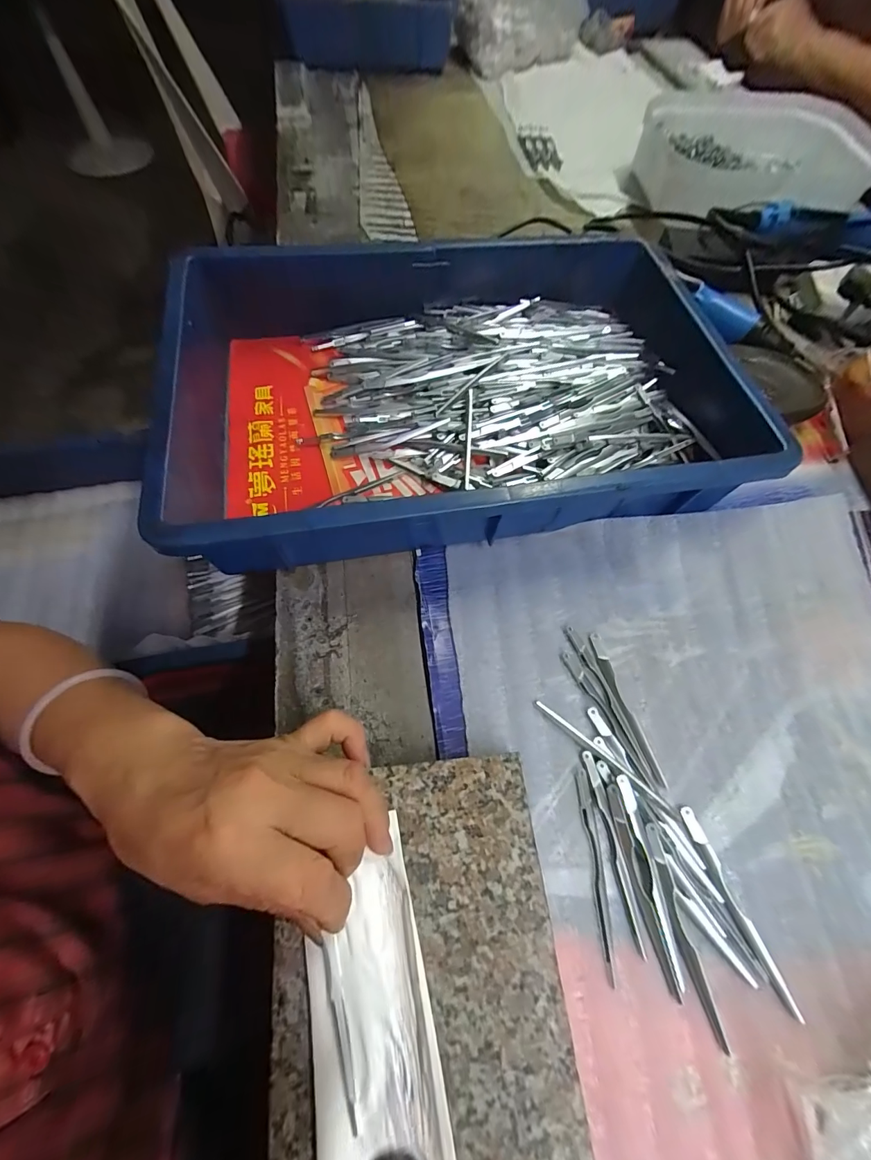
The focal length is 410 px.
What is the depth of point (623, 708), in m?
0.28
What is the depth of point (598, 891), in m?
0.23
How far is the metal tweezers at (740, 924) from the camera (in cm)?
23.4
